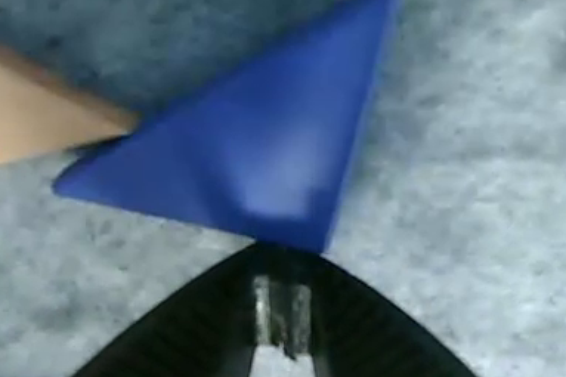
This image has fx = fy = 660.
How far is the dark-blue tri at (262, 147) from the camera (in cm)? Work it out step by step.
True span ≈ 3.6 cm
Endpoints: (219, 75), (323, 249)
Span in the image = √((323 − 219)² + (249 − 75)²) = 203 px
Depth = focal length × true span ÷ span in the image = 660 × 3.6 ÷ 203 = 11.7 cm
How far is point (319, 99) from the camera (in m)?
0.104
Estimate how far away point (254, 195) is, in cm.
11.2
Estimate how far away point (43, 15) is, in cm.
10.7
